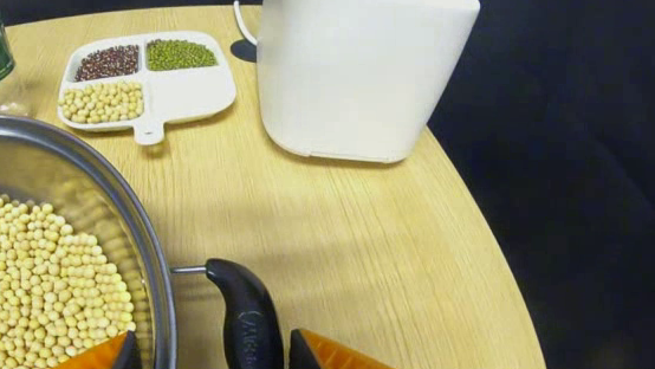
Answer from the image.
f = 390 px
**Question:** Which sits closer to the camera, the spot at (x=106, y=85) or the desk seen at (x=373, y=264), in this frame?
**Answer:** The desk seen at (x=373, y=264)

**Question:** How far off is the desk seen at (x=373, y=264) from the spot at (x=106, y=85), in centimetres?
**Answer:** 26.0 centimetres

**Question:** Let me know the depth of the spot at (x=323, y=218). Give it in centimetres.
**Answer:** 24.2 centimetres

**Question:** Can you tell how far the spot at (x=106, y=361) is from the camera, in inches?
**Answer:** 3.9 inches

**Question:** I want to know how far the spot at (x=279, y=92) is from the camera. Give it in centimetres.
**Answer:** 24.0 centimetres

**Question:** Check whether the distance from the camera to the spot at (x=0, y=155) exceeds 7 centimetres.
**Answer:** Yep

